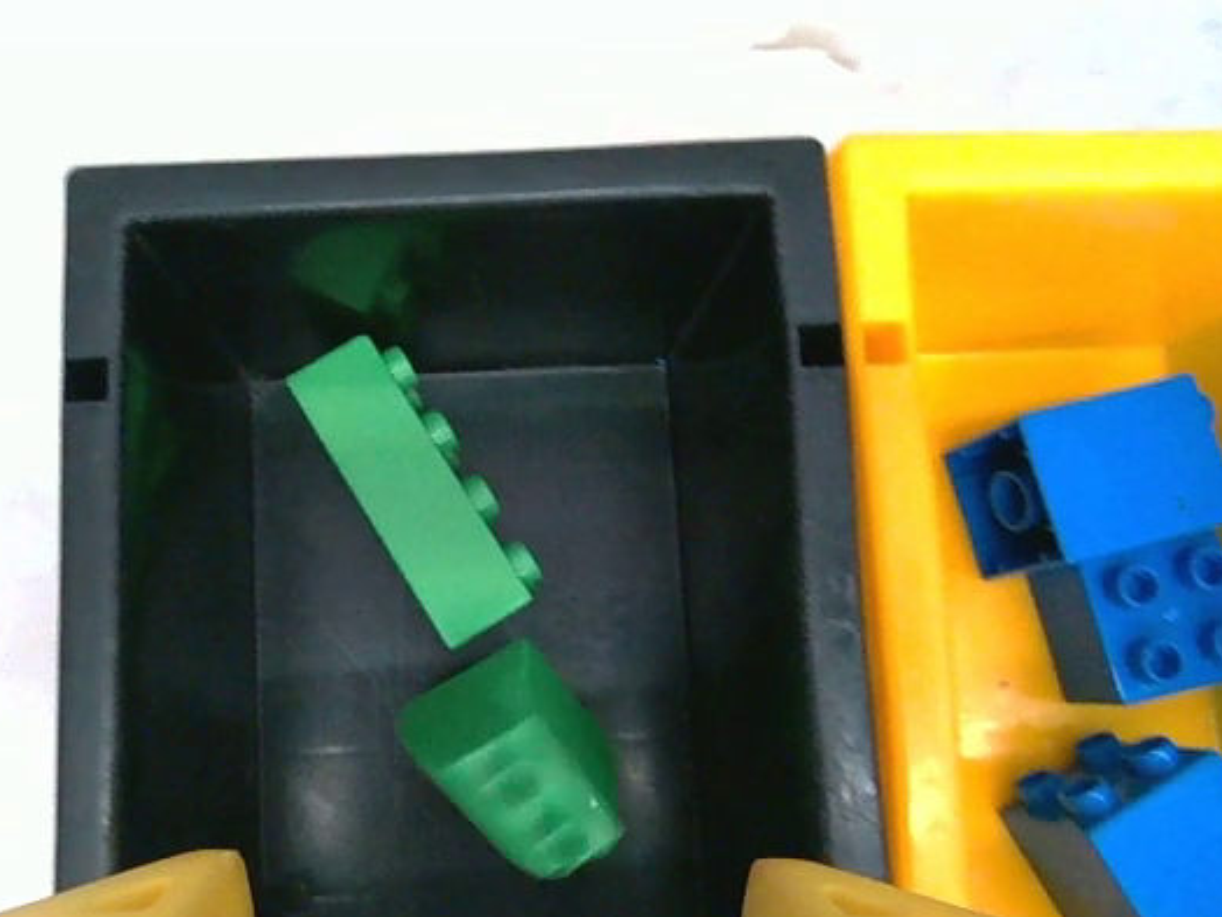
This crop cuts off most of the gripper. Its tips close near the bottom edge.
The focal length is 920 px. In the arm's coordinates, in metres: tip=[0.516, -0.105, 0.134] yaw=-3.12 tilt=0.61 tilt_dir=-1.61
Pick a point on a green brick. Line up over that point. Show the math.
Green brick: pixel (395, 449)
Going straight down, the gripper lands at: (478, 821)
Error right in the image ≈ -0.017 m
Error up in the image ≈ 0.070 m
Image right, in the arm's axes = (cos(yaw), sin(yaw)) = (cos(-3.12), sin(-3.12)) = (-1.000, -0.022)
Image up, in the arm's axes = (-sin(yaw), cos(yaw)) = (0.022, -1.000)
Move = error right × image right + error up × image up = -0.017 × (-1.000, -0.022) + 0.070 × (0.022, -1.000) = (0.019, -0.070) m
New position = tip + move = (0.516, -0.105) + (0.019, -0.070) = (0.535, -0.175) m
Distance to move = √(0.019² + (-0.070)²) = 0.073 m
Lined up before moving (within 0.02 m)? 0.073 ≥ 0.02, so no
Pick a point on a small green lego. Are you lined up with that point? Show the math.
Small green lego: pixel (502, 736)
Going straight down, the gripper lands at: (478, 821)
Error right in the image ≈ 0.003 m
Error up in the image ≈ 0.015 m
Image right, in the arm's axes = (cos(yaw), sin(yaw)) = (cos(-3.12), sin(-3.12)) = (-1.000, -0.022)
Image up, in the arm's axes = (-sin(yaw), cos(yaw)) = (0.022, -1.000)
Move = error right × image right + error up × image up = 0.003 × (-1.000, -0.022) + 0.015 × (0.022, -1.000) = (-0.003, -0.015) m
New position = tip + move = (0.516, -0.105) + (-0.003, -0.015) = (0.513, -0.120) m
Distance to move = √((-0.003)² + (-0.015)²) = 0.015 m
Lined up (within 0.02 m)? 0.015 < 0.02, so yes
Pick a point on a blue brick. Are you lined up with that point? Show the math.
Blue brick: pixel (1115, 472)
Going straight down, the gripper lands at: (478, 821)
Error right in the image ≈ 0.126 m
Error up in the image ≈ 0.067 m
Image right, in the arm's axes = (cos(yaw), sin(yaw)) = (cos(-3.12), sin(-3.12)) = (-1.000, -0.022)
Image up, in the arm's axes = (-sin(yaw), cos(yaw)) = (0.022, -1.000)
Move = error right × image right + error up × image up = 0.126 × (-1.000, -0.022) + 0.067 × (0.022, -1.000) = (-0.125, -0.070) m
New position = tip + move = (0.516, -0.105) + (-0.125, -0.070) = (0.391, -0.175) m
Distance to move = √((-0.125)² + (-0.070)²) = 0.143 m
Lined up (within 0.02 m)? 0.143 ≥ 0.02, so no
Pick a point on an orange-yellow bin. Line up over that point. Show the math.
Orange-yellow bin: pixel (1027, 274)
Going straight down, the gripper lands at: (478, 821)
Error right in the image ≈ 0.102 m
Error up in the image ≈ 0.102 m
Image right, in the arm's axes = (cos(yaw), sin(yaw)) = (cos(-3.12), sin(-3.12)) = (-1.000, -0.022)
Image up, in the arm's axes = (-sin(yaw), cos(yaw)) = (0.022, -1.000)
Move = error right × image right + error up × image up = 0.102 × (-1.000, -0.022) + 0.102 × (0.022, -1.000) = (-0.100, -0.104) m
New position = tip + move = (0.516, -0.105) + (-0.100, -0.104) = (0.416, -0.209) m
Distance to move = √((-0.100)² + (-0.104)²) = 0.144 m
Lined up before moving (within 0.02 m)? 0.144 ≥ 0.02, so no
